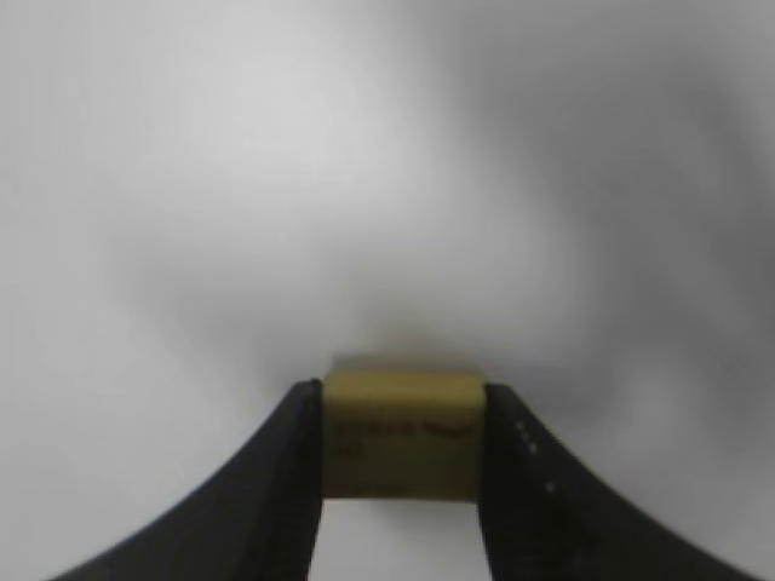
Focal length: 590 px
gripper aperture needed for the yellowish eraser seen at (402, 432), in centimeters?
roughly 2.9 cm

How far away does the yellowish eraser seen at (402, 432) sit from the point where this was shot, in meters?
roughly 0.108 m

